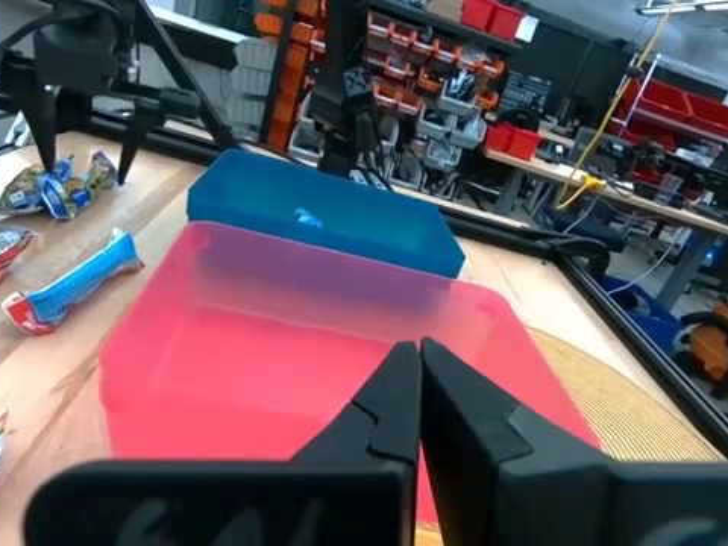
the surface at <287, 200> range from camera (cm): 55.4
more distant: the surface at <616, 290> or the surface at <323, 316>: surface at <616, 290>
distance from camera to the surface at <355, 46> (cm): 62.1
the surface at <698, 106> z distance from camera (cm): 333.8
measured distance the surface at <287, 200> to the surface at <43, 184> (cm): 23.2
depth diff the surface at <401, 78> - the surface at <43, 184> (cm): 159.4
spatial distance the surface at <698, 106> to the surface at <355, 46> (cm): 366.7
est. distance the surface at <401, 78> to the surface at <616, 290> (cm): 156.3
